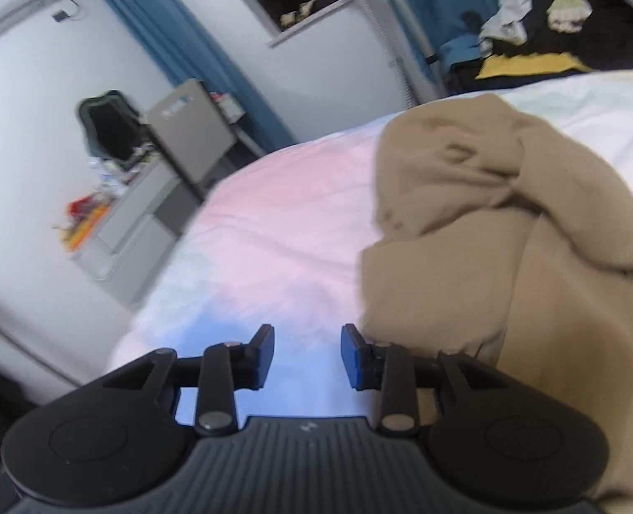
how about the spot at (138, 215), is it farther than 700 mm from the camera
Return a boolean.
true
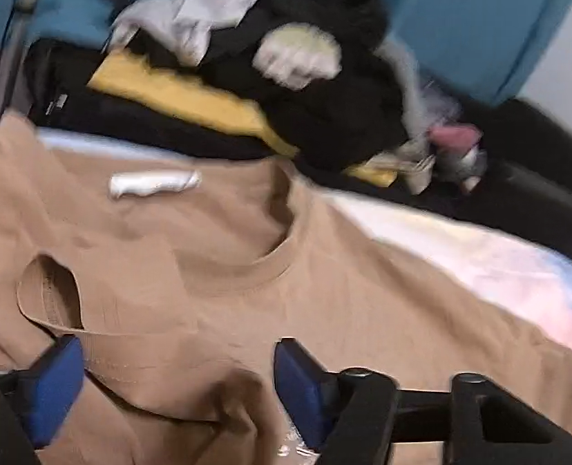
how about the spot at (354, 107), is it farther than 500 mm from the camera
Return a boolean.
true
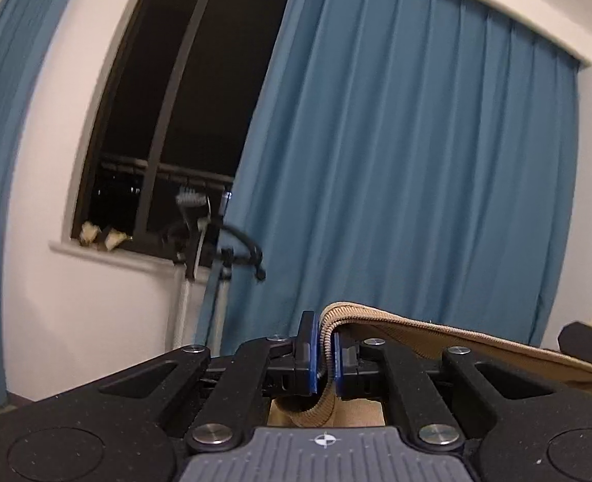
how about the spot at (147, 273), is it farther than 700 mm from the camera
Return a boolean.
true
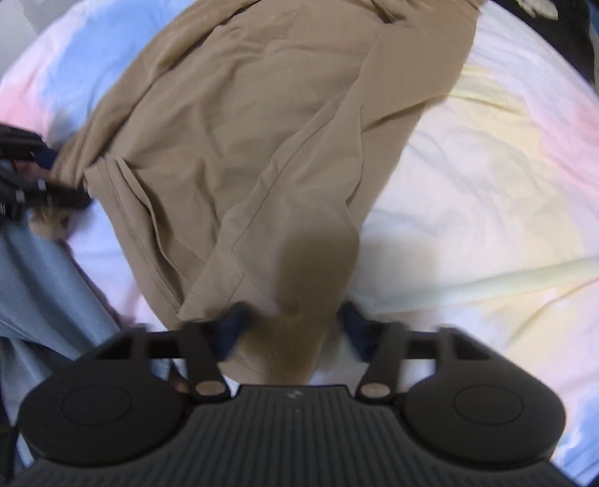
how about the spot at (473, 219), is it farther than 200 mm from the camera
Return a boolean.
false
